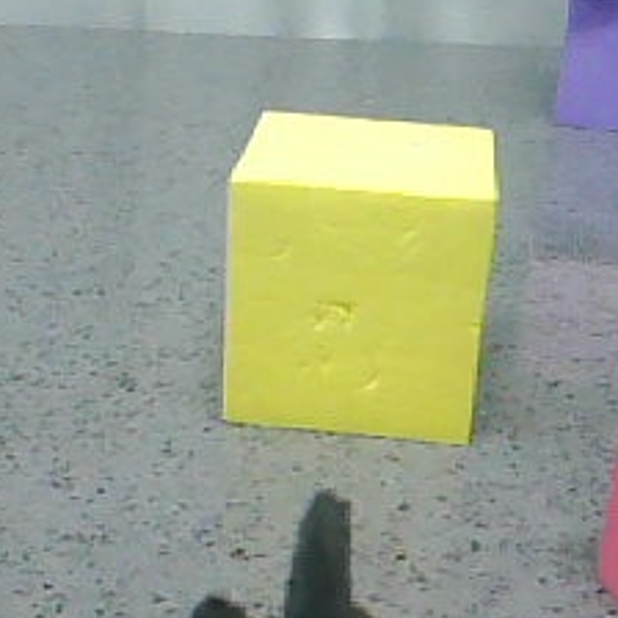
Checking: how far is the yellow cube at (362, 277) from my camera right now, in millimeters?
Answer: 307 mm
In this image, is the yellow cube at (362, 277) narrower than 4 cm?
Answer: no
